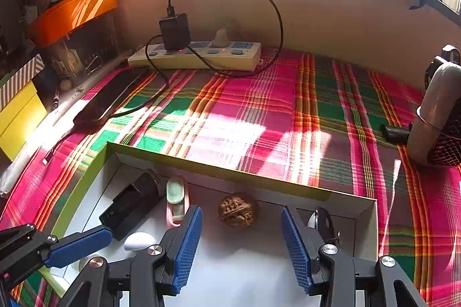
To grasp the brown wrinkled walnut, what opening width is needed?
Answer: Something like 0.029 m.
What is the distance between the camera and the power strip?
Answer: The power strip sits about 0.293 m away.
